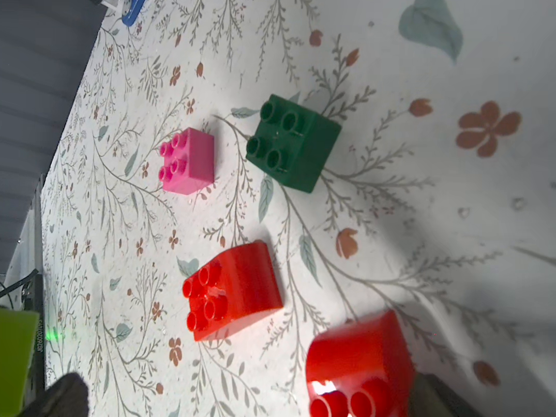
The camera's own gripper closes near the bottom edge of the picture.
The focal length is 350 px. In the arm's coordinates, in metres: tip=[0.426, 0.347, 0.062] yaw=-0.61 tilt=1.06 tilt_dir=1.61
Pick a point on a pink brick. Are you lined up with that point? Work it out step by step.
Pink brick: at (189, 152)
Going straight down, the gripper lands at: (326, 381)
Offset right in the picture ~ -0.096 m
Offset up in the picture ~ 0.109 m
Picture right, in the arm's axes = (cos(yaw), sin(yaw)) = (cos(-0.61), sin(-0.61)) = (0.820, -0.573)
Picture up, in the arm's axes = (-sin(yaw), cos(yaw)) = (0.573, 0.820)
Move = offset right * picture right + offset up * picture up = -0.096 * (0.820, -0.573) + 0.109 * (0.573, 0.820) = (-0.016, 0.144) m
Target = tip + move = (0.426, 0.347) + (-0.016, 0.144) = (0.410, 0.491) m
Distance to move = sqrt((-0.016)**2 + 0.144**2) = 0.145 m
Lined up (within 0.02 m)? 0.145 >= 0.02, so no
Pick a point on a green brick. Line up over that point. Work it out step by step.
Green brick: at (289, 147)
Going straight down, the gripper lands at: (326, 381)
Offset right in the picture ~ -0.014 m
Offset up in the picture ~ 0.084 m
Picture right, in the arm's axes = (cos(yaw), sin(yaw)) = (cos(-0.61), sin(-0.61)) = (0.820, -0.573)
Picture up, in the arm's axes = (-sin(yaw), cos(yaw)) = (0.573, 0.820)
Move = offset right * picture right + offset up * picture up = -0.014 * (0.820, -0.573) + 0.084 * (0.573, 0.820) = (0.037, 0.077) m
Target = tip + move = (0.426, 0.347) + (0.037, 0.077) = (0.463, 0.424) m
Distance to move = sqrt(0.037**2 + 0.077**2) = 0.085 m
Already lined up (within 0.02 m)? 0.085 >= 0.02, so no
